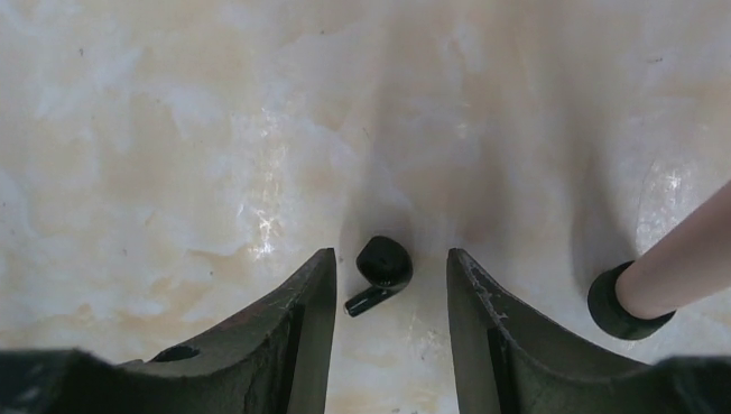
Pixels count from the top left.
What distance separates the surface at [480, 123] from the camera? Round it. -> approximately 0.14 m
From where this photo was taken, how far away is the surface at [611, 25]? Round it. -> approximately 0.13 m
How far is the surface at [706, 215] from where the picture was taken? Round it. -> approximately 0.07 m
